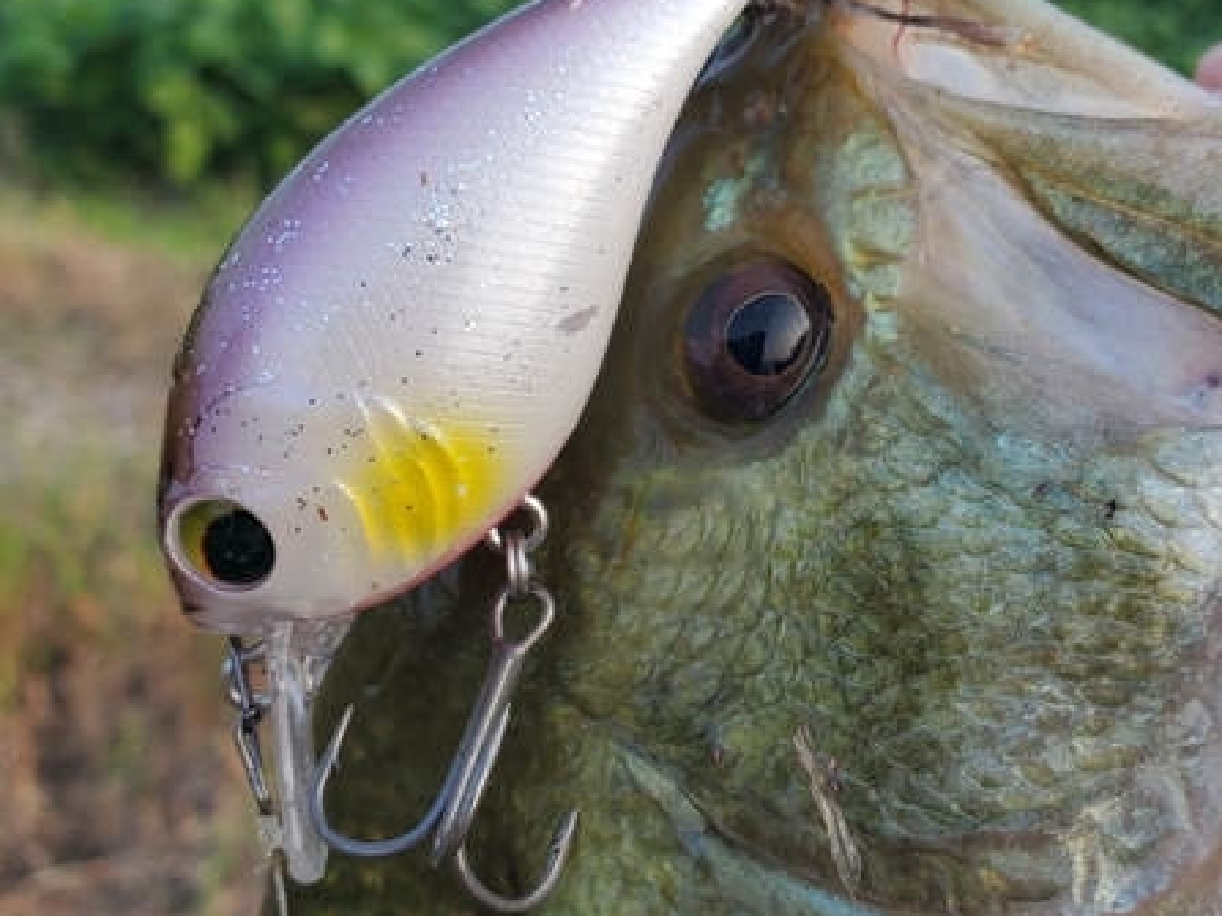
Prompt: Can you estimate how wide the treble hook at [471, 742] actually is? Tell me briefly.
Response: The treble hook at [471, 742] measures 0.017 meters across.

Prompt: Estimate the camera's range to the crankbait lure at [430, 310]. Tell me briefly.
Response: The depth of the crankbait lure at [430, 310] is 0.134 meters.

Prompt: How far does the camera sit from the treble hook at [471, 742]? Use a full sentence.
Response: The treble hook at [471, 742] is at a depth of 0.144 meters.

Prompt: Along its longest axis, how long is the treble hook at [471, 742]? Use a full sentence.
Response: The physical length of the treble hook at [471, 742] comes to roughly 0.026 meters.

Prompt: Kindly provide the distance between the crankbait lure at [430, 310] and the treble hook at [471, 742]. Use a full sentence.
Response: Measured point to point, the crankbait lure at [430, 310] and the treble hook at [471, 742] are 0.032 meters apart.

